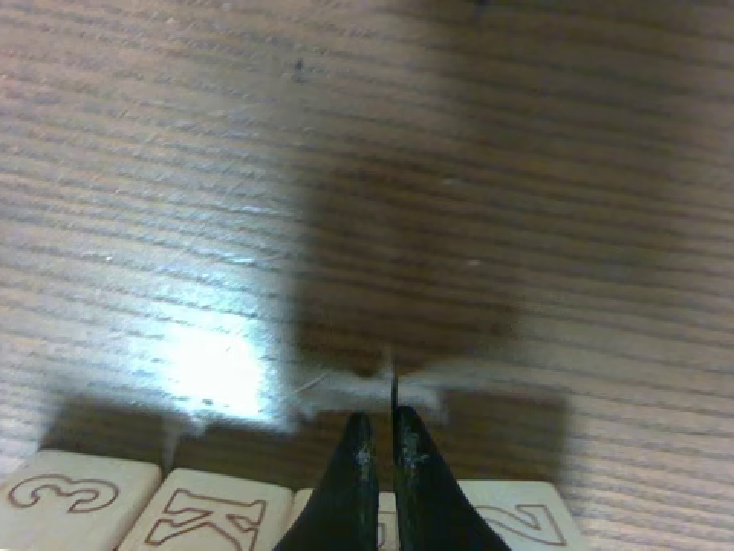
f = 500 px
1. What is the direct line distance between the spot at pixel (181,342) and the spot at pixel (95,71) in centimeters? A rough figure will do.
It comes to 6 cm.
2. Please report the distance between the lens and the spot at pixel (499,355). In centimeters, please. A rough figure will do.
Approximately 11 cm.
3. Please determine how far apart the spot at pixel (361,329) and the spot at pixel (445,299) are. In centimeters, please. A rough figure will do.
Just about 2 cm.
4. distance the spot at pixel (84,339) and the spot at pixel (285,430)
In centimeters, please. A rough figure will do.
They're about 5 cm apart.
